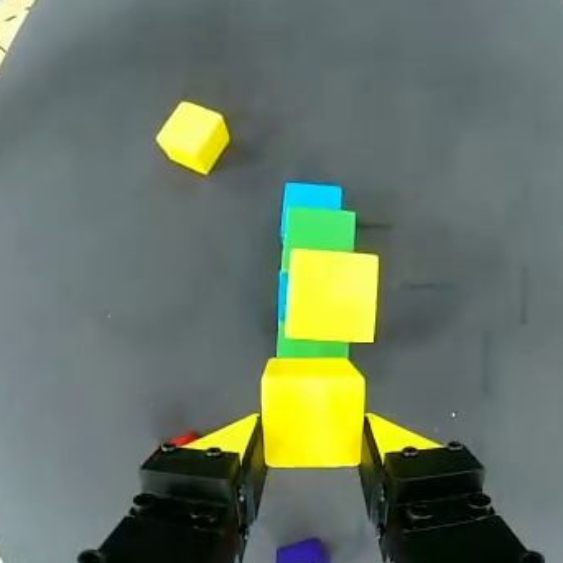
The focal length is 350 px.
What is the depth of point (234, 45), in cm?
20.6
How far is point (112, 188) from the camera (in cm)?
19.5
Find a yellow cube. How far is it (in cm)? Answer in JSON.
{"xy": [331, 303], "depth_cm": 11.2}
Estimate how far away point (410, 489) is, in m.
0.070
